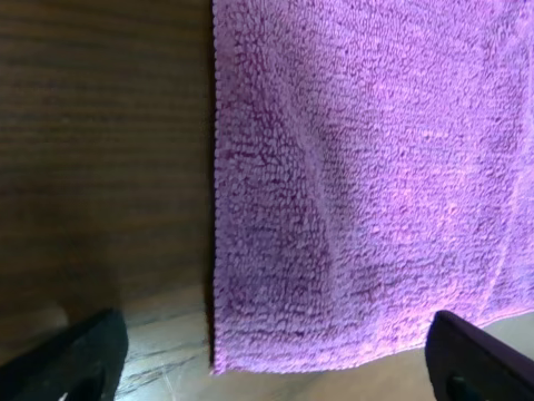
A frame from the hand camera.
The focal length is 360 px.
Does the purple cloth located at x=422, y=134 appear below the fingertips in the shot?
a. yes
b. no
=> b.
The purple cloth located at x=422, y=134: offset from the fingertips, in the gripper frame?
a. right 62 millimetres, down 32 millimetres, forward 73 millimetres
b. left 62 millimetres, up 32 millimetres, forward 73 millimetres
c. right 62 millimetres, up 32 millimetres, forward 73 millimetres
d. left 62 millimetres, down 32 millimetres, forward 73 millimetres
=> c.
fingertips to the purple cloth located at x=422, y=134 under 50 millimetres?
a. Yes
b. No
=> b.
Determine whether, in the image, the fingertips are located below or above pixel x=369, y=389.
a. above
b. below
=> a.
